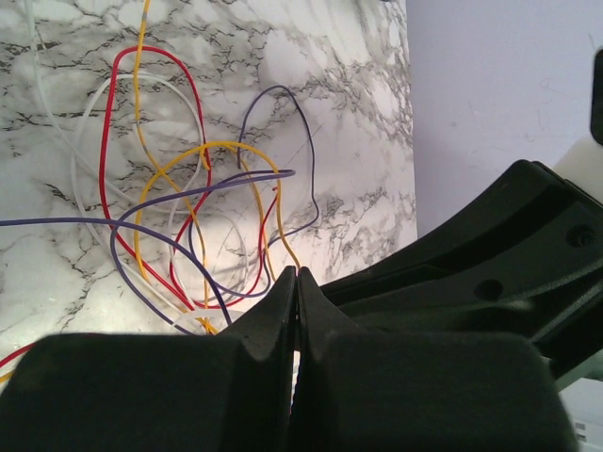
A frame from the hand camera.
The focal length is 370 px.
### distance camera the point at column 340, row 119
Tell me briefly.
Around 389 mm.

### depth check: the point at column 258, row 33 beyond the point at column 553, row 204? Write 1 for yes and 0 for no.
1

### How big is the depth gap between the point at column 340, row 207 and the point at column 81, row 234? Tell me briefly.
Something like 226 mm.

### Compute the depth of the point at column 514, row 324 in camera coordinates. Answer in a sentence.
Its depth is about 137 mm.

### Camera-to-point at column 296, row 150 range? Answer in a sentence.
I'd say 313 mm.

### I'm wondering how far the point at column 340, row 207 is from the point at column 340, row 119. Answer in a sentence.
It comes to 94 mm.

